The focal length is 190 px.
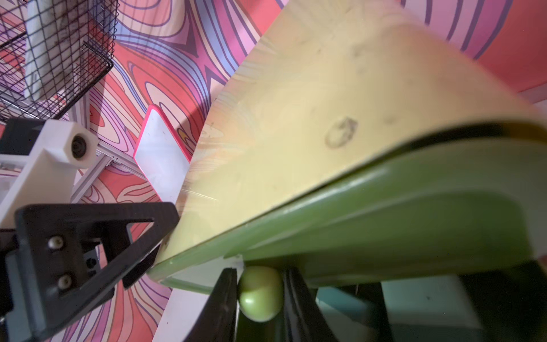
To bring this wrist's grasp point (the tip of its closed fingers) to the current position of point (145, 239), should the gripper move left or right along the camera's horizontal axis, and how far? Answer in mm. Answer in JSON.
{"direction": "left", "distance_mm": 90}

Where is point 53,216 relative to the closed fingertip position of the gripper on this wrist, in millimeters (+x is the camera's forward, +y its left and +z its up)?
(28, 138, 23)

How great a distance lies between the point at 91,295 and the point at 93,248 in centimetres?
3.4

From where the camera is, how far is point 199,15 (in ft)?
0.879

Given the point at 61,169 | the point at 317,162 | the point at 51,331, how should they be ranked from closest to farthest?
the point at 317,162 < the point at 51,331 < the point at 61,169

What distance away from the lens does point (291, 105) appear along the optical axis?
82 mm

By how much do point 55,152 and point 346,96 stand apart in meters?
0.215

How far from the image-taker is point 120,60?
1.155ft

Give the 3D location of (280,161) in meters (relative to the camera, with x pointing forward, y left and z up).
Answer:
(0.070, -0.005, 0.003)

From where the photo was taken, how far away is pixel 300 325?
6.5 centimetres

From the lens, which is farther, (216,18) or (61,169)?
(216,18)

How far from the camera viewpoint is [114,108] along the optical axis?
46.9 centimetres

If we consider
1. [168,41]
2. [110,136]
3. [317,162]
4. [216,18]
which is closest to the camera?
[317,162]

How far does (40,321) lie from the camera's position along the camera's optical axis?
0.107m

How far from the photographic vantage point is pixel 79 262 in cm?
12.5

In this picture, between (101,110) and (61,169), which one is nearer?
(61,169)

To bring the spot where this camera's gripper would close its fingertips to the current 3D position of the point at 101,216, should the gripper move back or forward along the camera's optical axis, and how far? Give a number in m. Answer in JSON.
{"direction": "forward", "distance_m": 0.040}

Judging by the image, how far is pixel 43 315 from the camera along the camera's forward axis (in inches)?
4.27

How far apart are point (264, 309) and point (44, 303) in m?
0.129

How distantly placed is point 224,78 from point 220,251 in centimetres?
30.5

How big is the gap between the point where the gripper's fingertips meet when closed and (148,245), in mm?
99

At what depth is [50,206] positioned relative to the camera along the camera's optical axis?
0.124 metres

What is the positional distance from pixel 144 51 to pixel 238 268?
38.1 centimetres

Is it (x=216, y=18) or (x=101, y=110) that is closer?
(x=216, y=18)

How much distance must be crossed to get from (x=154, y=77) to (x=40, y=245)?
13.18 inches

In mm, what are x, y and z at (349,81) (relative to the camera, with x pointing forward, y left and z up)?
(64, -28, 28)

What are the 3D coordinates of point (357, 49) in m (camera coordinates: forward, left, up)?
(0.072, -0.035, 0.043)
